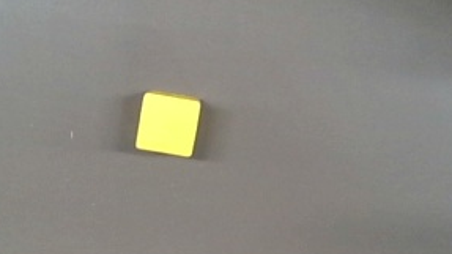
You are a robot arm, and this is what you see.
Query: please estimate depth for the block
Result: Roughly 53.5cm
Query: how wide the block is?
Result: Roughly 5.1cm
